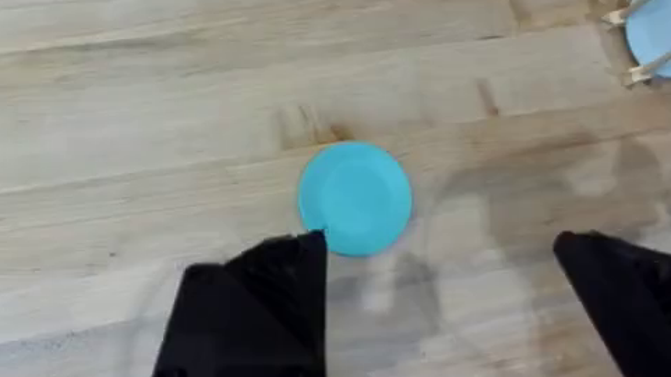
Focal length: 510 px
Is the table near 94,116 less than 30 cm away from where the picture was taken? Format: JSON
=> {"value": false}
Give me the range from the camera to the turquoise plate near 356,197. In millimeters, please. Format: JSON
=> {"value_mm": 513}
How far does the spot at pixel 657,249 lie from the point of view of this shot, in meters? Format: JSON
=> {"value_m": 0.552}
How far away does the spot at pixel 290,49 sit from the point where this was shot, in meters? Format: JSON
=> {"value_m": 0.536}
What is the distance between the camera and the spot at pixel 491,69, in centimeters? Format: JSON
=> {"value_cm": 56.3}
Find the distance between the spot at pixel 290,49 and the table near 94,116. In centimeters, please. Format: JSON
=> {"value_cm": 20.8}
